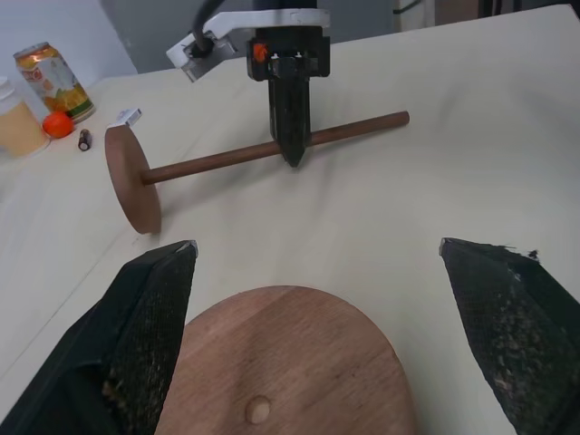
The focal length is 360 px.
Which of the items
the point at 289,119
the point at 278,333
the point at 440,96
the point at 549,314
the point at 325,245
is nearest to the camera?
the point at 549,314

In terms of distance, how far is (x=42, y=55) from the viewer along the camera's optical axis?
0.530 m

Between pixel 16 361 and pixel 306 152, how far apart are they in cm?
27.3

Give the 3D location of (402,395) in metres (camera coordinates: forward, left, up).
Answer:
(0.153, -0.049, -0.077)

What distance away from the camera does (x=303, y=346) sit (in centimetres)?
18.1

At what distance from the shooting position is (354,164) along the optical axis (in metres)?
0.296

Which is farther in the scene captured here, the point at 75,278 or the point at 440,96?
the point at 440,96

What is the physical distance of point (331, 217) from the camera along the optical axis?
0.261 m

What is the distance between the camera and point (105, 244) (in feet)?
1.033

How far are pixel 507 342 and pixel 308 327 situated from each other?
0.126 m

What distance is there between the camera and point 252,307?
0.207 metres

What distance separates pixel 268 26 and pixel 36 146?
1.613 feet

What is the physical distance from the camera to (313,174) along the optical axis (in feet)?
0.991

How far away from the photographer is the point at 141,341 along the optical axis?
66 mm

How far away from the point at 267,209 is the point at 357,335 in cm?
13.6

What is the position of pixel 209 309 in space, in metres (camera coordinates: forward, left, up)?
(0.213, 0.048, -0.054)

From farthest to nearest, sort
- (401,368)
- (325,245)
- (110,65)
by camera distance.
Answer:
1. (110,65)
2. (325,245)
3. (401,368)

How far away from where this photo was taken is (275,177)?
313mm

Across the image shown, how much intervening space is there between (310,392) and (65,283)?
23.4 cm

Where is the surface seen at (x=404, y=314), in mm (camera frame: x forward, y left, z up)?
(189, -61, -51)

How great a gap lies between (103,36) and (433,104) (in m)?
0.748

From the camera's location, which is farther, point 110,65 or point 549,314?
point 110,65

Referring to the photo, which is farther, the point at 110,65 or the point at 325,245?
the point at 110,65
